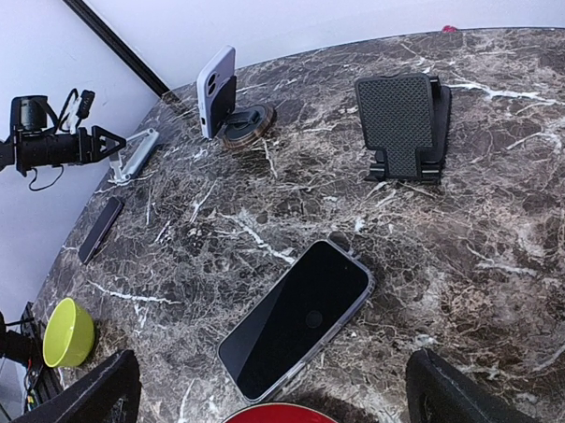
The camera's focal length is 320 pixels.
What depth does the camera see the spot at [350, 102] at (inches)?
Roughly 15.3 inches.
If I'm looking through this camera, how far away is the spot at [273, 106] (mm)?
Estimated at 475 millimetres.
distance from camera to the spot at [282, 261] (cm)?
I'd estimate 30.9 centimetres.
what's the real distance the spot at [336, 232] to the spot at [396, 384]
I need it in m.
Looks like 0.146 metres.
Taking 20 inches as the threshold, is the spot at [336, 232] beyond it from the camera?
nope
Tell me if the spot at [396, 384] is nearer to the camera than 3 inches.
nope
